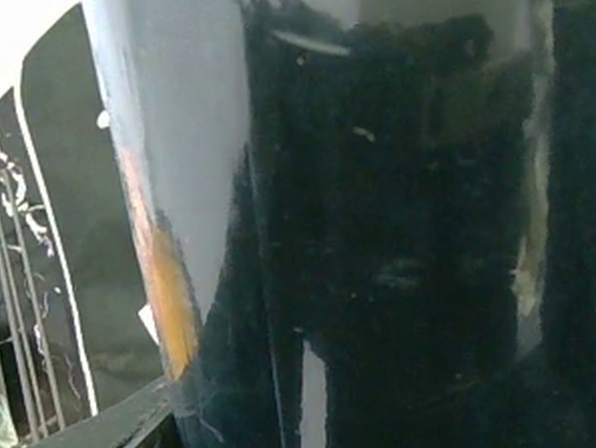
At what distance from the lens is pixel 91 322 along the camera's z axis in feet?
1.535

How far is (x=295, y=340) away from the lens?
0.267ft

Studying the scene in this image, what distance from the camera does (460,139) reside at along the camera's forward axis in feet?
0.220

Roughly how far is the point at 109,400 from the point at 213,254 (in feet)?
1.257

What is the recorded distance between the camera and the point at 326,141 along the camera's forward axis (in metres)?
0.070

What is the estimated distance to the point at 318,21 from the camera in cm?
6.5

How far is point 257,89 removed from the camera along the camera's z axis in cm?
7.0

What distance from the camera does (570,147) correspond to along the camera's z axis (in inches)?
2.65

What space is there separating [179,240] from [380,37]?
0.032 m

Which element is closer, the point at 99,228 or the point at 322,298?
the point at 322,298

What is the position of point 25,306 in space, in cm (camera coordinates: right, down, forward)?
(-16.6, 5.2, 51.3)

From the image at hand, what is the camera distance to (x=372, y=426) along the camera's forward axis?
0.083 metres

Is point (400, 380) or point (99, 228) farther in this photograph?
point (99, 228)

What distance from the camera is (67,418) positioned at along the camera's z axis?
45.6 cm

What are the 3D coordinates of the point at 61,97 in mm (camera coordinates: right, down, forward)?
(-148, -80, 535)

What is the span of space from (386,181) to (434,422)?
0.093ft

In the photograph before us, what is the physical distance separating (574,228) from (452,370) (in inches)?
0.76

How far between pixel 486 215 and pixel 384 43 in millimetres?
18

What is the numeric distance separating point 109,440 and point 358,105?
57 mm

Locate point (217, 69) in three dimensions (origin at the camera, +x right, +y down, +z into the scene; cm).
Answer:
(-0.7, -1.3, 7.1)

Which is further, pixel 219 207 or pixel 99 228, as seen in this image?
pixel 99 228
